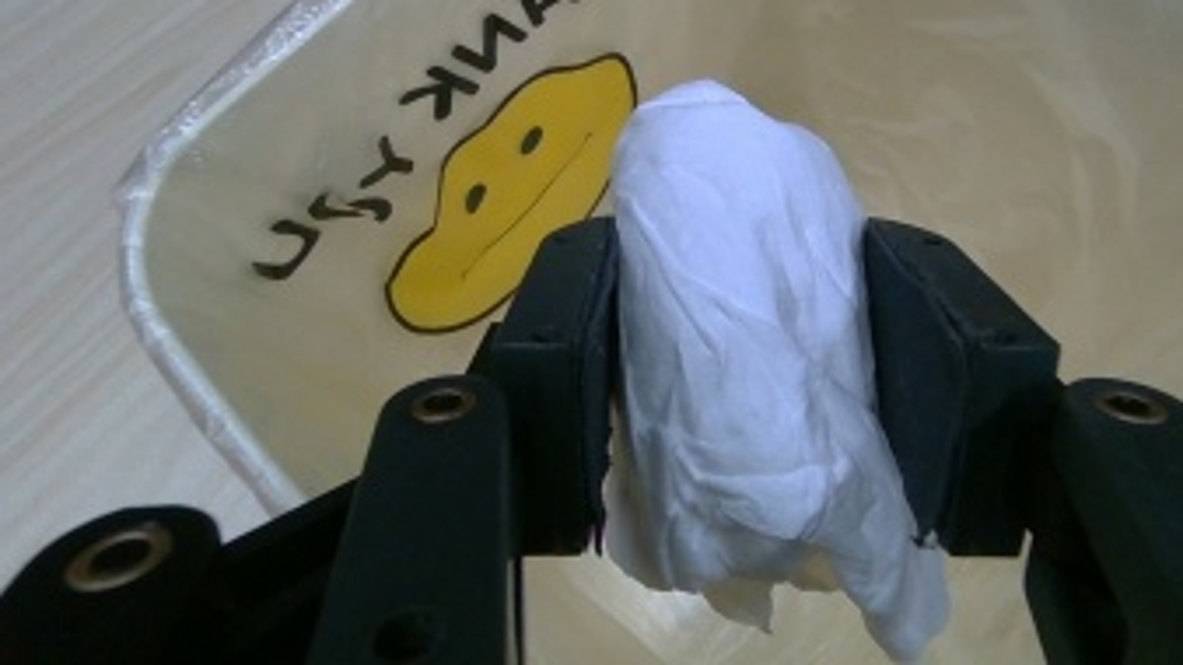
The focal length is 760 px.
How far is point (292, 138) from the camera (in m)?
0.13
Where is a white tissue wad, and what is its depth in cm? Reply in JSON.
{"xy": [754, 481], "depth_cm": 8.5}
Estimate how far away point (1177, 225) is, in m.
0.15
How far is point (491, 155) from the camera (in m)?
0.19
